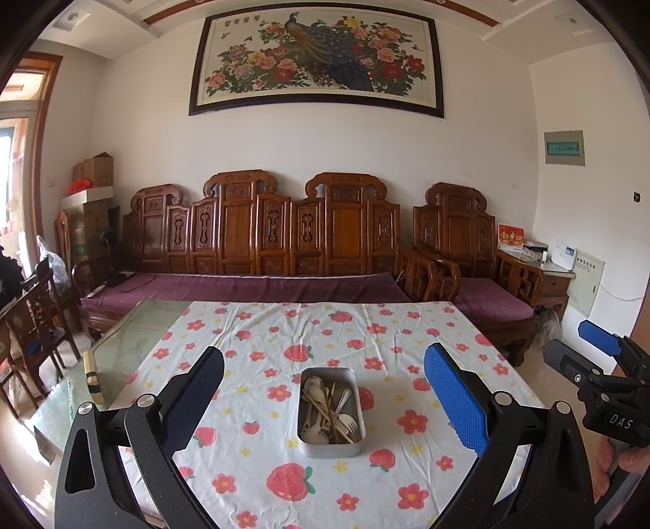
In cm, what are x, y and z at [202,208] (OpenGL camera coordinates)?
(-82.4, 46.3, -150.6)

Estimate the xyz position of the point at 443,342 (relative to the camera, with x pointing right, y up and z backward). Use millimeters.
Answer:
(374, -206, -708)

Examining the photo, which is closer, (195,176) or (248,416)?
(248,416)

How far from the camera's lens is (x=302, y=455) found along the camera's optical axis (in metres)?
0.37

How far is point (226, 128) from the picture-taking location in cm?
138.2

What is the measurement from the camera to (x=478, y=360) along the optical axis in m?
0.61

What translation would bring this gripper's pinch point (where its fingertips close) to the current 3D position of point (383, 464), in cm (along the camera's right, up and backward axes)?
(10.6, -30.3, -21.9)

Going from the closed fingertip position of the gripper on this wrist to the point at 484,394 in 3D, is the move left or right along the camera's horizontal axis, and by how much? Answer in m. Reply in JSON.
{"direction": "right", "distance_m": 0.058}

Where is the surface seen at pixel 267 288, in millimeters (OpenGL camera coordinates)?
(-315, -62, -1347)

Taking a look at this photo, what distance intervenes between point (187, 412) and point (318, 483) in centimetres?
38.7

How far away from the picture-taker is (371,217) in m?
1.53

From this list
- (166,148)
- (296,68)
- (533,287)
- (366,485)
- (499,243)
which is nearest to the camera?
(366,485)

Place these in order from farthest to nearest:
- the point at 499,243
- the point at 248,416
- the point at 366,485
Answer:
1. the point at 499,243
2. the point at 248,416
3. the point at 366,485

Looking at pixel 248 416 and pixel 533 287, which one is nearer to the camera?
pixel 248 416

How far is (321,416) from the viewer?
18.00 inches

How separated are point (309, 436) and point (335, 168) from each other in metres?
1.49

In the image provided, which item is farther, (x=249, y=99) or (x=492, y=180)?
(x=492, y=180)

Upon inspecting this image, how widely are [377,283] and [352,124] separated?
1.03m

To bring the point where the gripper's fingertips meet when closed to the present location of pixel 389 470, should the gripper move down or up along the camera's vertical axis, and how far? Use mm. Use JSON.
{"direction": "down", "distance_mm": 309}

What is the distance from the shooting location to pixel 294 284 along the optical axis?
141.1 centimetres

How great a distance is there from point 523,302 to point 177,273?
225.4 centimetres

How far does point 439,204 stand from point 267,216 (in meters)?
1.16

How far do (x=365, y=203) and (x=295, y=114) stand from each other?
755mm

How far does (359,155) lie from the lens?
57.93 inches

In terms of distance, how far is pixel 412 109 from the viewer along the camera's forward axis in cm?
133.6

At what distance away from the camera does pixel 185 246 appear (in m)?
1.53

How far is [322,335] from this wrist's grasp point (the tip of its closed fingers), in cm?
64.4
